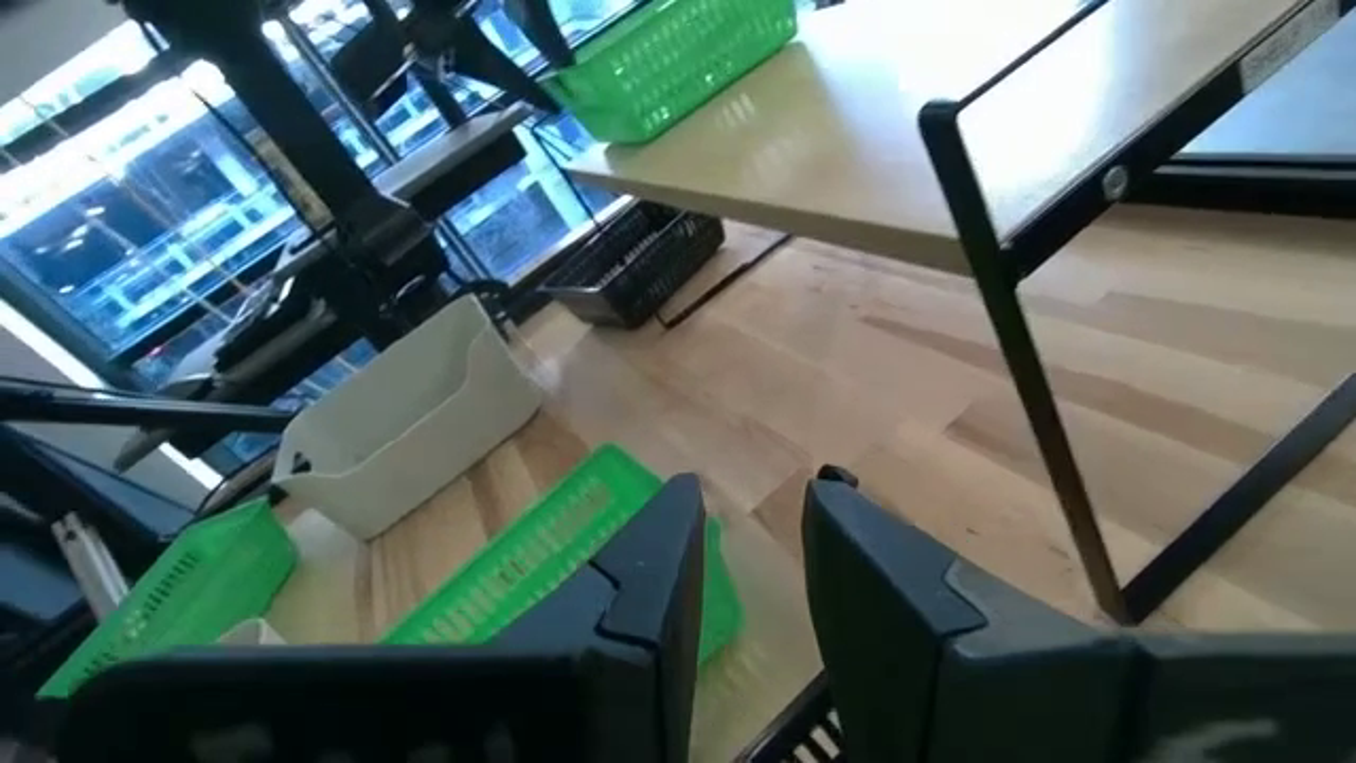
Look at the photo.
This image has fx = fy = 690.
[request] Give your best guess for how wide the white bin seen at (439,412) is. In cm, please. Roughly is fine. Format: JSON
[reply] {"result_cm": 18}
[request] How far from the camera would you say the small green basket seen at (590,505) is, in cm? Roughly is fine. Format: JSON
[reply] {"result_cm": 35}
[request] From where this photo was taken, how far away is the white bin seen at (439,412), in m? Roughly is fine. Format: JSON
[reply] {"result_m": 0.52}
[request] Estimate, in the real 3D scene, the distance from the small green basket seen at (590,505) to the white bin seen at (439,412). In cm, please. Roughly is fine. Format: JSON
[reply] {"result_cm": 22}
